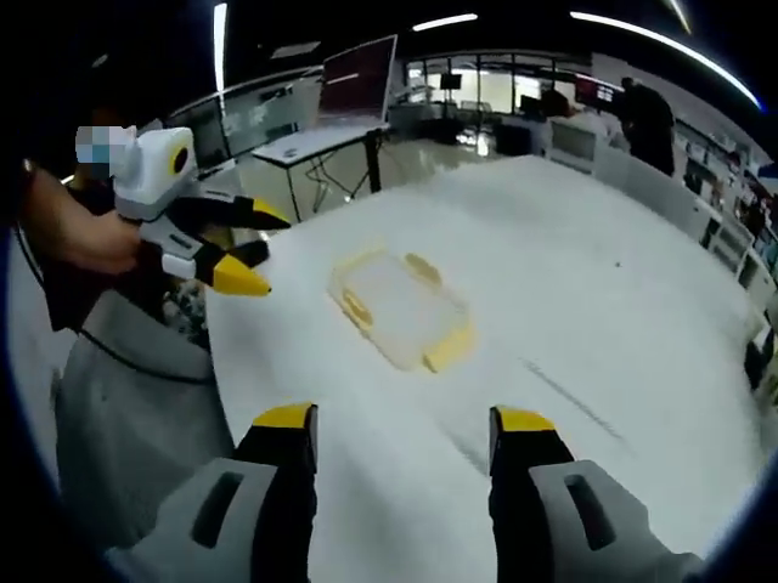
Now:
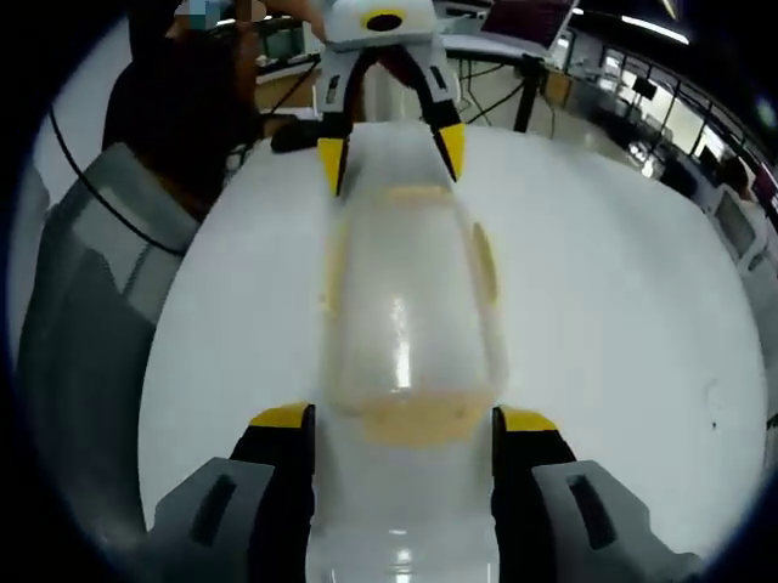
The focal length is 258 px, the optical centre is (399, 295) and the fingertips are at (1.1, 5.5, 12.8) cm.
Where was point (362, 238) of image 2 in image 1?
[355, 287]
